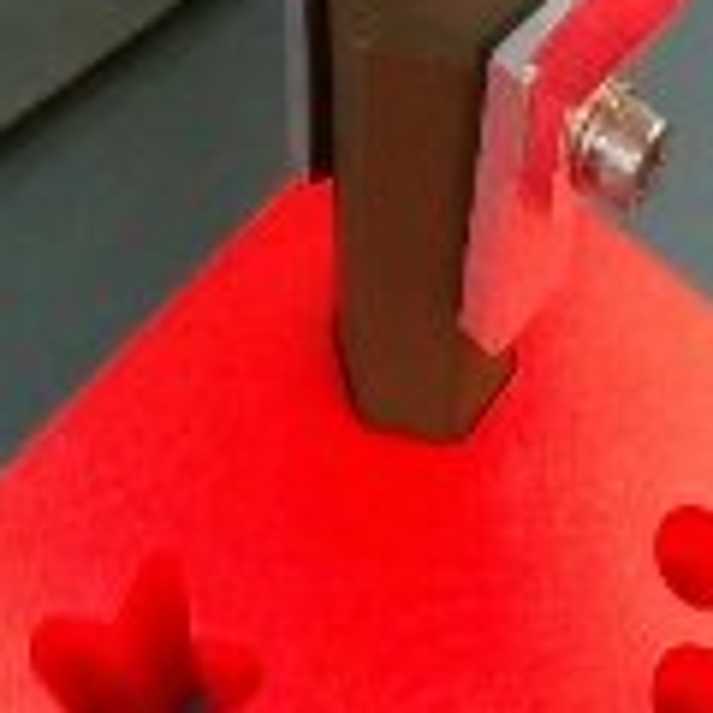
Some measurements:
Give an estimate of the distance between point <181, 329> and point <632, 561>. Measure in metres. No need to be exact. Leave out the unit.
0.09

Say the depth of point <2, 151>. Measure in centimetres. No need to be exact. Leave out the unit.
28

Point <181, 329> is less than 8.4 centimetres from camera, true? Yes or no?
no

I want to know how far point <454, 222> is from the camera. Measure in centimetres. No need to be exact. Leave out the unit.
13

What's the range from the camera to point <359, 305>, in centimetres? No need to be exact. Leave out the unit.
15

